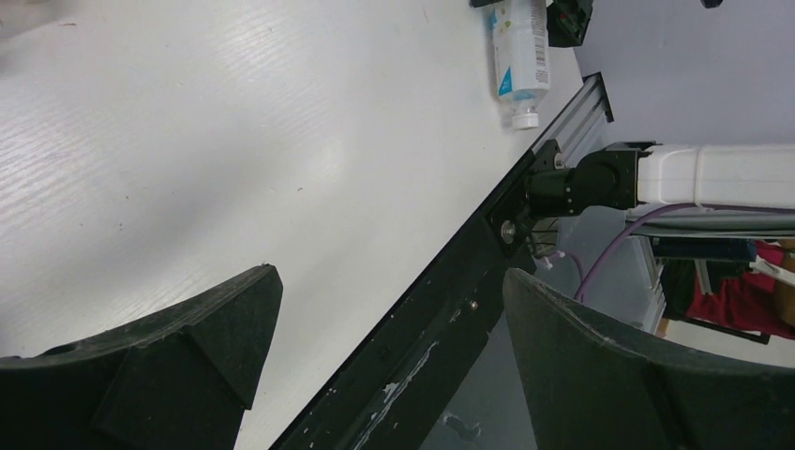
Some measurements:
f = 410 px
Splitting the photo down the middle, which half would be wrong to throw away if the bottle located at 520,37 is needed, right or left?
right
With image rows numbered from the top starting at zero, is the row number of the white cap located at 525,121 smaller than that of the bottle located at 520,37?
no
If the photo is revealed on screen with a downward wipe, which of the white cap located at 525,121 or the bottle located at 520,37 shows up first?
the bottle
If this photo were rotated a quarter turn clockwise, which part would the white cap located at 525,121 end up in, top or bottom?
bottom
